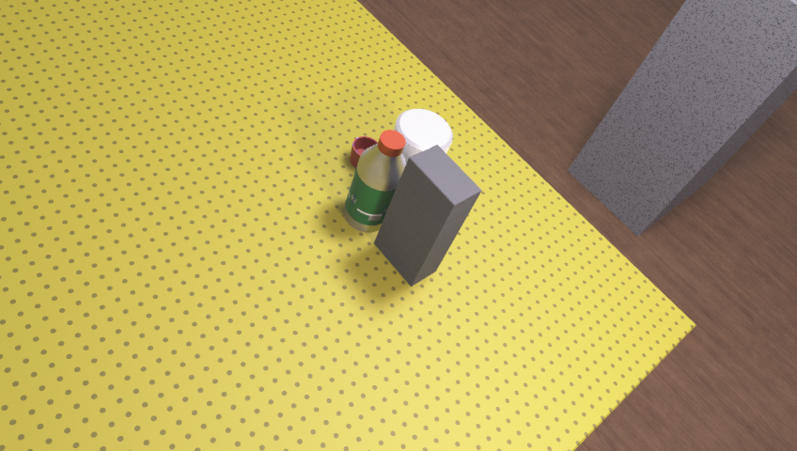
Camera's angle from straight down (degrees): 40
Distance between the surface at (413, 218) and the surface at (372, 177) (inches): 2.7
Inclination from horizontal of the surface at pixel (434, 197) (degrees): 90
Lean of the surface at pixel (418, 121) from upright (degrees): 90
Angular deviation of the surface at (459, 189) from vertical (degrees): 90
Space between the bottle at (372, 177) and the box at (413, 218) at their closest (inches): 0.5
